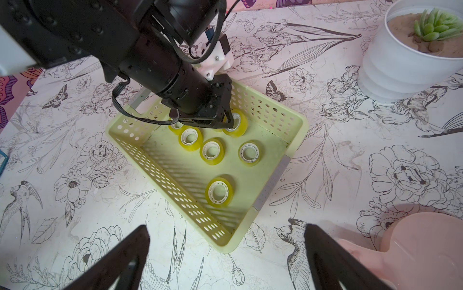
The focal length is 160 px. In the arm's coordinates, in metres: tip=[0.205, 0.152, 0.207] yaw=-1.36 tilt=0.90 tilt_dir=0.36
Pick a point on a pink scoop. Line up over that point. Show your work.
Pink scoop: at (418, 260)
Going straight down, the gripper lands at: (245, 229)
Offset right in the image ≈ 0.229 m
Offset up in the image ≈ -0.034 m
Image right, in the arm's axes = (cos(yaw), sin(yaw)) = (cos(-1.36), sin(-1.36)) = (0.209, -0.978)
Image up, in the arm's axes = (-sin(yaw), cos(yaw)) = (0.978, 0.209)
Move = offset right × image right + offset up × image up = 0.229 × (0.209, -0.978) + (-0.034) × (0.978, 0.209) = (0.015, -0.231) m
New position = tip + move = (0.205, 0.152) + (0.015, -0.231) = (0.220, -0.079) m
Length of the move = √(0.015² + (-0.231)²) = 0.231 m
Lined up before moving (within 0.02 m)? 0.231 ≥ 0.02, so no
